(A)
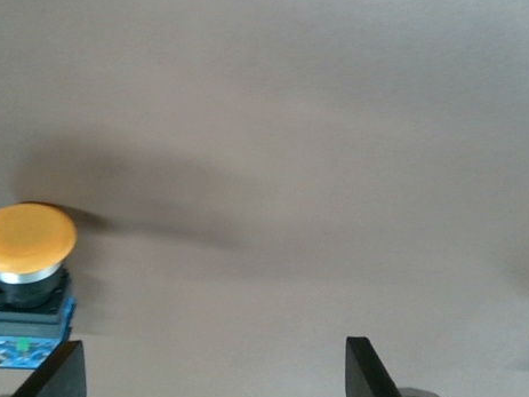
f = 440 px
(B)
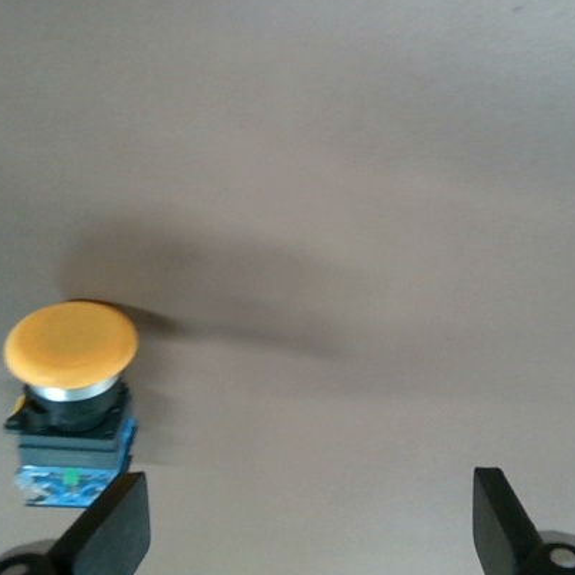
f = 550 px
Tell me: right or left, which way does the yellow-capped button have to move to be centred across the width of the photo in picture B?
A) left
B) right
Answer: B
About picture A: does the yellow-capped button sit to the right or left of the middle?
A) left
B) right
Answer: A
